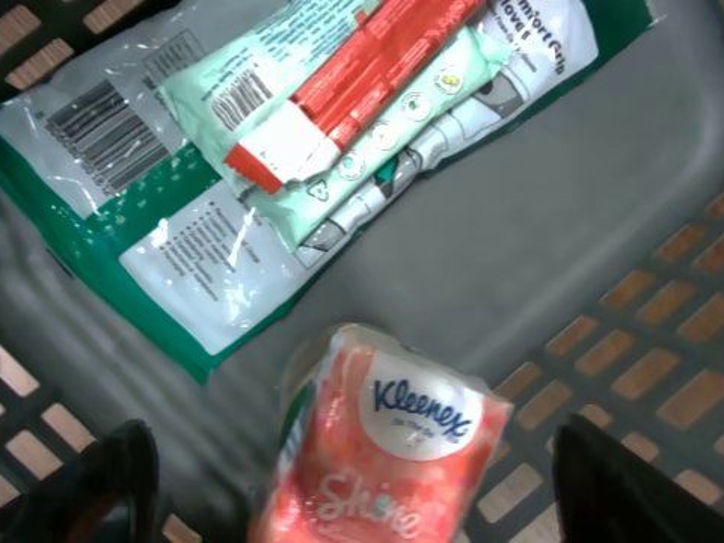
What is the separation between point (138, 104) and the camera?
0.196 m

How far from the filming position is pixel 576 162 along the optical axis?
0.818ft

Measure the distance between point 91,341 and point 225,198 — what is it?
91 millimetres

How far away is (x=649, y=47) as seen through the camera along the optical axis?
249mm

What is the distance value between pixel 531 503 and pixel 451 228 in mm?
126

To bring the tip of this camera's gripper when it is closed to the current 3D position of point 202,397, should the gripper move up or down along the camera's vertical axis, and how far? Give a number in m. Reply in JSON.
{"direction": "down", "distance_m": 0.026}

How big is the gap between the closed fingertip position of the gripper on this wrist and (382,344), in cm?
6.0

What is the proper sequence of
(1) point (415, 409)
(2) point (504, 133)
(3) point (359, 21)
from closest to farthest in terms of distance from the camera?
(1) point (415, 409)
(3) point (359, 21)
(2) point (504, 133)

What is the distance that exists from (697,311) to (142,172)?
23.8 cm

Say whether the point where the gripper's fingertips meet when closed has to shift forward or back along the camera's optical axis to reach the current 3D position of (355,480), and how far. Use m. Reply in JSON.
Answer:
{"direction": "forward", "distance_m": 0.050}

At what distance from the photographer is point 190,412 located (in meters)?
0.234

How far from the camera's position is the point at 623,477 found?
7.1 centimetres

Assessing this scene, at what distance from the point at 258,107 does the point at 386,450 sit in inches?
5.18

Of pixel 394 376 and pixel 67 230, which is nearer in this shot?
pixel 394 376

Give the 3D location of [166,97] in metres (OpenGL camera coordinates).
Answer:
(-0.077, 0.068, -0.192)

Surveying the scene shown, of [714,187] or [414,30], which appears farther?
[714,187]

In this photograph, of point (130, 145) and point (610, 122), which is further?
point (610, 122)

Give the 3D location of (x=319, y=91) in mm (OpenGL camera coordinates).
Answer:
(-16, 68, -185)

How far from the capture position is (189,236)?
0.210 meters

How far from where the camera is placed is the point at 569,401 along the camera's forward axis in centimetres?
20.9

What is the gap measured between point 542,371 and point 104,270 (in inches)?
7.98

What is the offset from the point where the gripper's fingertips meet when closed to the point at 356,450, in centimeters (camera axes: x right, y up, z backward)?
(-0.2, -1.9, -5.0)

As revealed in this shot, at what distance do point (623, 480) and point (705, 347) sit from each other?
0.149 m

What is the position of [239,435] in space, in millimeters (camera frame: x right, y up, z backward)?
(-60, -80, -239)

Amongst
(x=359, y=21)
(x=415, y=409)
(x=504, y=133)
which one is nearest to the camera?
(x=415, y=409)

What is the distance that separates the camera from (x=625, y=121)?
25.1 cm

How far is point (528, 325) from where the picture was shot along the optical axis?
253 millimetres
